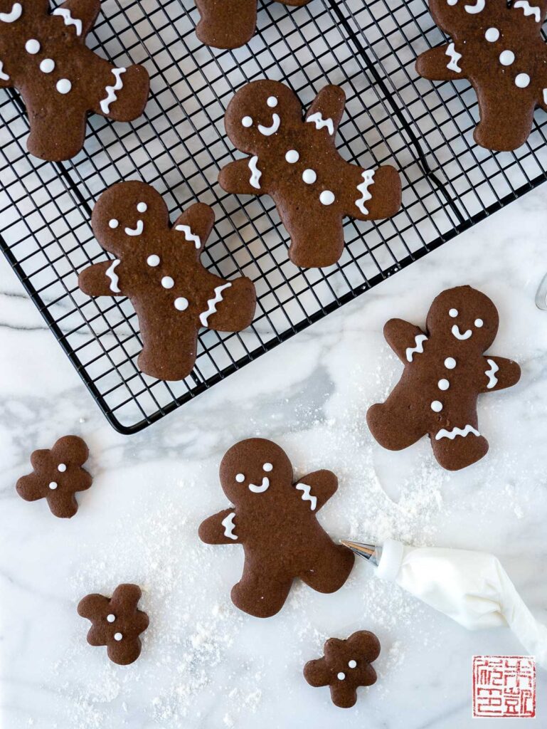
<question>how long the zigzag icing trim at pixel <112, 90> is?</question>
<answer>2.6cm.</answer>
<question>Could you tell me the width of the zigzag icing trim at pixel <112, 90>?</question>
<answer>0.8cm.</answer>
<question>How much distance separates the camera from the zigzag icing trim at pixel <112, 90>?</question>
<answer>59.4cm.</answer>
